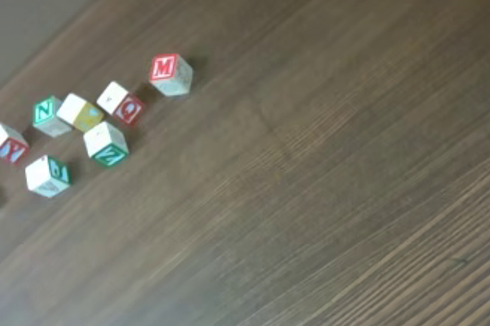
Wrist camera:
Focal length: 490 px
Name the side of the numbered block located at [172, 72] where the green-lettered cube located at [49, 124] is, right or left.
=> left
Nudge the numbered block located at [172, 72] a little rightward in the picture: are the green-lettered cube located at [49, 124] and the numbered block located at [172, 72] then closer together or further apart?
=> further apart
